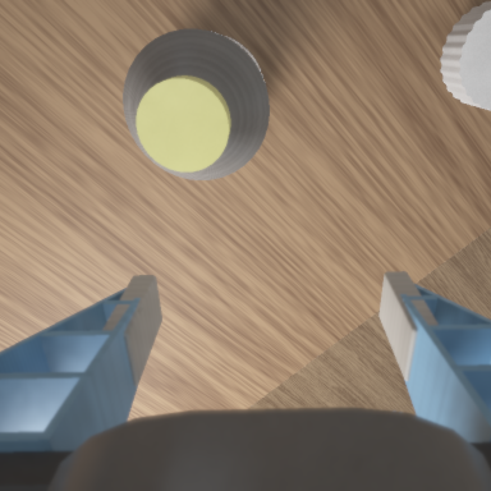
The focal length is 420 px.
Please report the up or down distance, in the wrist camera image, between the gripper's pointing line and the spot at 72,307. [metres] Number only. Use signs: + is up.
=> -0.117
Where's the bottle located at 193,109 relative to you, gripper frame, all three ways (metres)? Number only. Use signs: + is right and up and forward.
=> [-0.024, 0.044, 0.042]
sideways + vertical offset from gripper axis to the spot at 91,298
[metres] Number only. Positive means right and up.
=> [-0.134, -0.110]
I need the distance from the fingertips to the spot at 170,180. [metres] Number only.
=> 0.184
Looking at the image, is the spot at 72,307 situated on the gripper's left or right?
=> left
Along the gripper's forward direction, how far do the fingertips have left to the spot at 91,298 (metres)? Number only.
=> 0.168
